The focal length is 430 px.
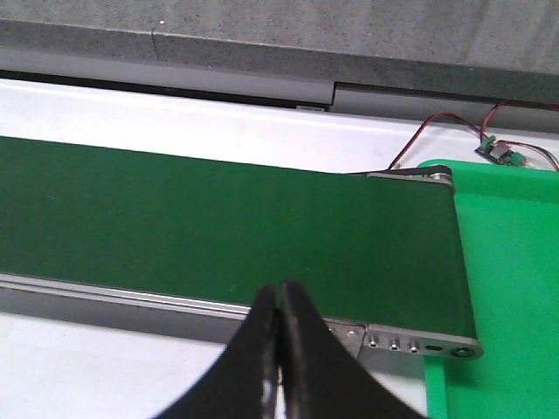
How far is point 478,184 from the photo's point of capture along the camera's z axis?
47.1 cm

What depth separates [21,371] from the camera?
13.51 inches

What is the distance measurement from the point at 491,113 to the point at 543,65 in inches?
2.90

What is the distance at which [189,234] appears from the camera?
1.156 feet

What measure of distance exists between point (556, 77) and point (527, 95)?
1.32 inches

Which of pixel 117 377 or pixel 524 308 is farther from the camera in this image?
pixel 524 308

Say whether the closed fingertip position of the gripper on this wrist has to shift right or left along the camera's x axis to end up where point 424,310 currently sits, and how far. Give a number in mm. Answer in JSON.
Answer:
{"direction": "right", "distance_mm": 103}

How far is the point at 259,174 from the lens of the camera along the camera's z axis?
1.316 ft

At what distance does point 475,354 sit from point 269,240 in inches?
6.66

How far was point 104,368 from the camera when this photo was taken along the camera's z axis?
0.347 meters

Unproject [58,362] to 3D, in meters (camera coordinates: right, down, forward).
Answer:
(-0.175, 0.131, 0.349)

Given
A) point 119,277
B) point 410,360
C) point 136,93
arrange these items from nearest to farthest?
point 119,277 < point 410,360 < point 136,93

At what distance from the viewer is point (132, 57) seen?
54.3 cm

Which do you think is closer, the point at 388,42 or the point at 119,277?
the point at 119,277

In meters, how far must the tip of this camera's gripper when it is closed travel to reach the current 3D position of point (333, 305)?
0.205

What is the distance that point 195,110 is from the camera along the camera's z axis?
57.2 centimetres

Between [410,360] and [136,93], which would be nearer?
[410,360]

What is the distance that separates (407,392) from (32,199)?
348 mm

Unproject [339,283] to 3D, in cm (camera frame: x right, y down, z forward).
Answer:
(4.7, 6.3, 32.5)

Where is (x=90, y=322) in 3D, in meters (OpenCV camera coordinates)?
(-0.158, 0.105, 0.368)

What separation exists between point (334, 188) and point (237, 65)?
23.3cm

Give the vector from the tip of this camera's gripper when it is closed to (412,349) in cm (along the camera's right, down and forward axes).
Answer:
(9.2, 7.3, 18.7)

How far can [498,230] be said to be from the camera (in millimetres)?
445

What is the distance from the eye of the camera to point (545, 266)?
0.416 meters

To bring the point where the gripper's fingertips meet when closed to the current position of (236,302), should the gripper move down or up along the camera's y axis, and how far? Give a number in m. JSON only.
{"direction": "down", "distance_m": 0.043}

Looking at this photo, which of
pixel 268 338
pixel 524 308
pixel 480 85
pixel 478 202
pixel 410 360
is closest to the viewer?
pixel 268 338

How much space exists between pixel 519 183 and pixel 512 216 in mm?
36
